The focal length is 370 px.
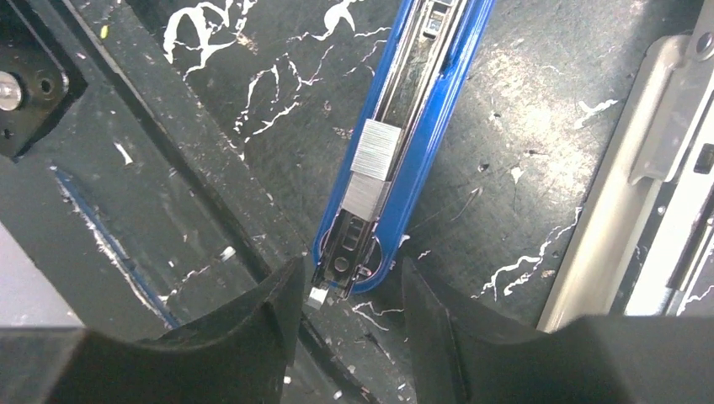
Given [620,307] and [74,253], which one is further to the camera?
[74,253]

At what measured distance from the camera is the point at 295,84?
6.32 inches

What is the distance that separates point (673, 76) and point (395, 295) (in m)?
0.132

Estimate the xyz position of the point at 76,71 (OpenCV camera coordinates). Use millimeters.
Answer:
(-147, -70, 189)

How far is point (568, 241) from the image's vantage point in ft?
0.490

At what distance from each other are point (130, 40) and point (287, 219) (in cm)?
13.0

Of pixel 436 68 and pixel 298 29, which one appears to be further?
pixel 298 29

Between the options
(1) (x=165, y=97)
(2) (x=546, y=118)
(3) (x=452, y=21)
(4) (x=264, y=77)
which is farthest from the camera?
(1) (x=165, y=97)

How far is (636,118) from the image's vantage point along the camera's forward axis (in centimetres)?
12.8

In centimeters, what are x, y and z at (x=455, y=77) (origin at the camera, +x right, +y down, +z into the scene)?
(3.4, -4.4, 12.5)

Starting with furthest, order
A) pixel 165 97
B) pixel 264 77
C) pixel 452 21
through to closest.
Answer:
1. pixel 165 97
2. pixel 264 77
3. pixel 452 21

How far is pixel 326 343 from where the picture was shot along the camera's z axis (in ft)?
0.628

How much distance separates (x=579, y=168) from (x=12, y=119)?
284 mm

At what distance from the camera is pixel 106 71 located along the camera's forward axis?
190mm

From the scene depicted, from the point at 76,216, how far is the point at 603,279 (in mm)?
262

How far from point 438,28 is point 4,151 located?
242 mm

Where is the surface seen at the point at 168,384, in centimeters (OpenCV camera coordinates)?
(-2.4, 2.2, 4.5)

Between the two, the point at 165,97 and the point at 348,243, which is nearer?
the point at 348,243

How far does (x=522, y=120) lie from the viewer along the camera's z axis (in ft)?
0.469

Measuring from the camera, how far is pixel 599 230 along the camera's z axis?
0.137 metres

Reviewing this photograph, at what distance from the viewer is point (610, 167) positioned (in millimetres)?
134

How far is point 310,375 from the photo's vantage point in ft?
0.647

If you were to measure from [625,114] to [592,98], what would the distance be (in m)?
0.013
